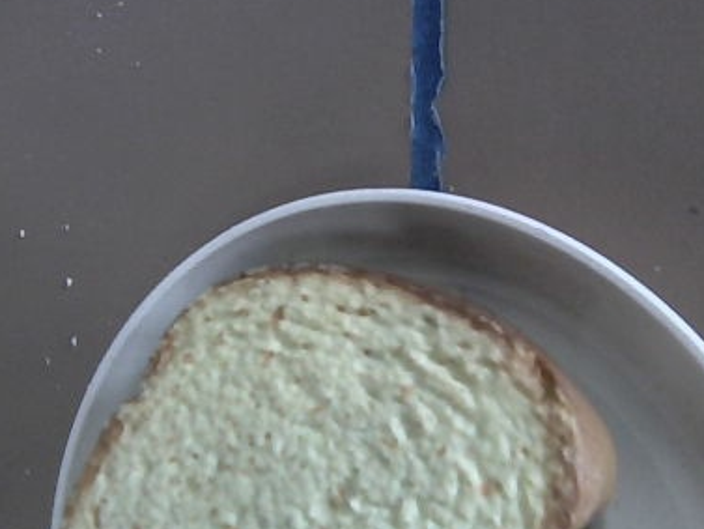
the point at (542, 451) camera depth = 16 cm.
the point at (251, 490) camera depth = 18 cm.
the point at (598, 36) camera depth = 20 cm.
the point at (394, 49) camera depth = 23 cm.
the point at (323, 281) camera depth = 19 cm.
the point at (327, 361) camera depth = 18 cm.
